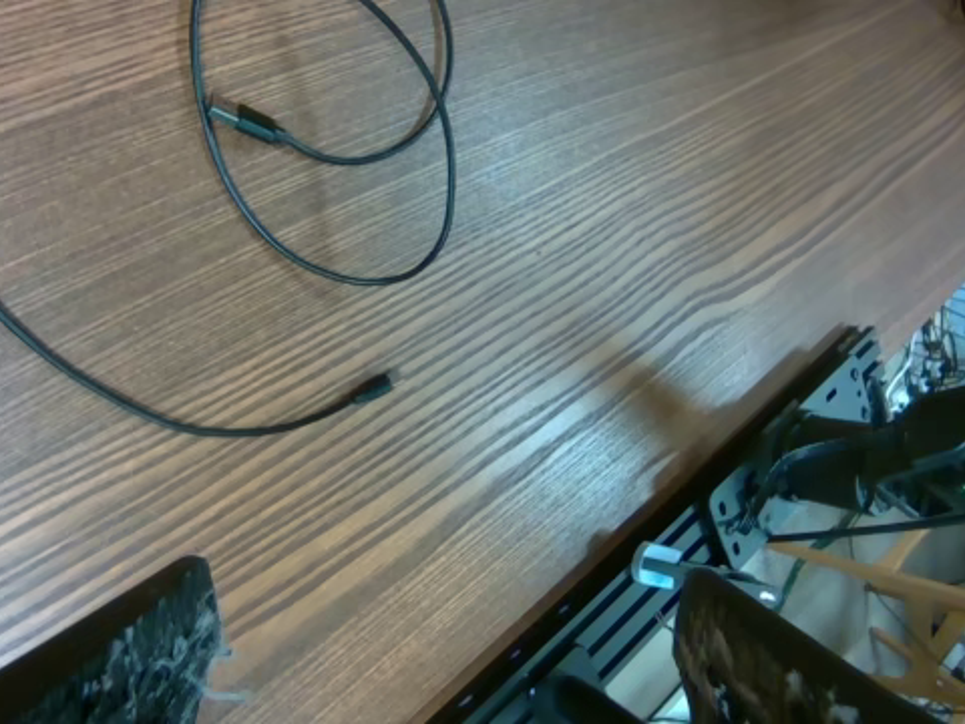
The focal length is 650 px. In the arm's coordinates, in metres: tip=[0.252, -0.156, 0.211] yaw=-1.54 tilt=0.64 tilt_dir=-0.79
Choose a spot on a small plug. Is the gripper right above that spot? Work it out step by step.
Small plug: at (256, 123)
Where the gripper would land: (210, 419)
Error right in the picture ≈ 0.018 m
Error up in the picture ≈ 0.134 m
Picture right, in the arm's axes = (cos(yaw), sin(yaw)) = (cos(-1.54), sin(-1.54)) = (0.031, -1.000)
Picture up, in the arm's axes = (-sin(yaw), cos(yaw)) = (1.000, 0.031)
Move = error right × picture right + error up × picture up = 0.018 × (0.031, -1.000) + 0.134 × (1.000, 0.031) = (0.135, -0.014) m
New position = tip + move = (0.252, -0.156) + (0.135, -0.014) = (0.387, -0.170) m
Length of the move = √(0.135² + (-0.014)²) = 0.136 m
Lined up (within 0.02 m)? 0.136 ≥ 0.02, so no
